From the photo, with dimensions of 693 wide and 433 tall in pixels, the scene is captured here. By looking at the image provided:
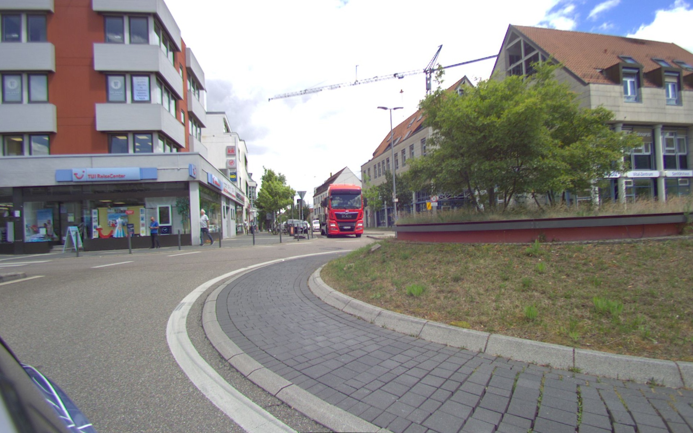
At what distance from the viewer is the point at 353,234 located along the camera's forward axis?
2525 centimetres

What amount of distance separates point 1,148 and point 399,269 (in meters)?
26.4

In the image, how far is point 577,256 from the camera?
213 inches

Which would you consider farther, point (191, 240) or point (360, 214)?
point (360, 214)

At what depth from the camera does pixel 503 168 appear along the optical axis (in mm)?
6754

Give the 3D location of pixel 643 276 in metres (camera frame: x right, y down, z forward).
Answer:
(3.83, 0.76, 4.57)

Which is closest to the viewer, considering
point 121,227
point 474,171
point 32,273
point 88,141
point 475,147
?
point 475,147

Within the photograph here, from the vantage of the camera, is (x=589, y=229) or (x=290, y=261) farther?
(x=290, y=261)

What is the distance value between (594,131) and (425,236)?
469cm

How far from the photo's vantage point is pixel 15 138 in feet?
74.0

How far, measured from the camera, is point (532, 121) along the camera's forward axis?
21.8ft

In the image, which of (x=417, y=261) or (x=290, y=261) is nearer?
(x=417, y=261)

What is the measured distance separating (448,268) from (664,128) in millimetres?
29309

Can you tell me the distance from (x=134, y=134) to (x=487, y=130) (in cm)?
2221

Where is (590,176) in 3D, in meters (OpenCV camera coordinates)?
(5.23, -0.79, 7.56)

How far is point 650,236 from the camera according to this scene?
6013 millimetres

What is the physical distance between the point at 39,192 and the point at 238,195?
719 inches

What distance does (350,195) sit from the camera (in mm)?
27038

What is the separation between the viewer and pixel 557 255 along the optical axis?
5.50 metres

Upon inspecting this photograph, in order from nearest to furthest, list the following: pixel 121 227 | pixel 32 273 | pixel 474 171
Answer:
1. pixel 474 171
2. pixel 32 273
3. pixel 121 227

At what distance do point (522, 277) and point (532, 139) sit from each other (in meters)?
2.84

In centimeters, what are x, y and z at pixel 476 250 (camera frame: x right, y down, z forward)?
(235, 61, 626)

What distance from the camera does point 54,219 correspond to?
21249mm
